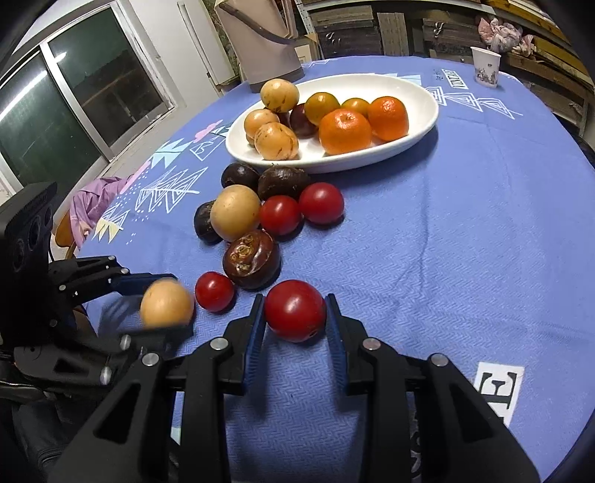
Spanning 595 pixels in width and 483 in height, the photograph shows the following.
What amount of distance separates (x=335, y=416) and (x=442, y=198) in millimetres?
165

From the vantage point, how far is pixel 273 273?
148 millimetres

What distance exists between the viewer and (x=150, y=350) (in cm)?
11.2

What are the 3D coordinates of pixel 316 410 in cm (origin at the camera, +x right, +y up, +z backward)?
(1.2, -8.5, -9.5)

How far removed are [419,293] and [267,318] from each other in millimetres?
87

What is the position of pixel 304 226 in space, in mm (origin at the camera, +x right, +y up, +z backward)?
(8, 14, -174)

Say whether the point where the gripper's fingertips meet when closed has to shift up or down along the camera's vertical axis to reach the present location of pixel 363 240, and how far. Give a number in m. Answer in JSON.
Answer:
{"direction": "up", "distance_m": 0.040}

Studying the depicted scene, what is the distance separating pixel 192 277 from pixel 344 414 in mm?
155

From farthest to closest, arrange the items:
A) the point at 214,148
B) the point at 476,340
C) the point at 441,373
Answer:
the point at 214,148
the point at 476,340
the point at 441,373

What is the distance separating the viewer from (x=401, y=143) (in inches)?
5.93

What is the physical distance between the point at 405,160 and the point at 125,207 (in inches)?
17.12

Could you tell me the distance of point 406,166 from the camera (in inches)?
7.06

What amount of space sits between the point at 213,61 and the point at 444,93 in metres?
1.646

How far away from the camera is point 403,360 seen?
0.223 feet

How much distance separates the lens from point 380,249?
0.142 m

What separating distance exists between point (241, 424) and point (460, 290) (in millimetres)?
149

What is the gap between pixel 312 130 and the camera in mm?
235

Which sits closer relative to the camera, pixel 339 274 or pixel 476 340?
pixel 476 340

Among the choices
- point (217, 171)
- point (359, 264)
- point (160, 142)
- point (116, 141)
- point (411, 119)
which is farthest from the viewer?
point (160, 142)

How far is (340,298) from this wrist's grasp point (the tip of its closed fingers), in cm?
2.7

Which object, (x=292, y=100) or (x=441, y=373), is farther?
(x=292, y=100)

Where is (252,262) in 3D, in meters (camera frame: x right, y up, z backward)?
(-0.027, -0.011, -0.145)

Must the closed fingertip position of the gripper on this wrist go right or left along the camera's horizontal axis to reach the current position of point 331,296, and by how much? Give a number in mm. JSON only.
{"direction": "right", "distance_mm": 18}

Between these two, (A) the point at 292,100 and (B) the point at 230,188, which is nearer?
(B) the point at 230,188

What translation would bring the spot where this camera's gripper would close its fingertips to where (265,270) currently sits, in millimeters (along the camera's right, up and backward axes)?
(-19, 20, -15)

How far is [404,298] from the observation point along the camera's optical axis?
0.118m

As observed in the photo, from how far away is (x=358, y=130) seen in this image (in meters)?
0.166
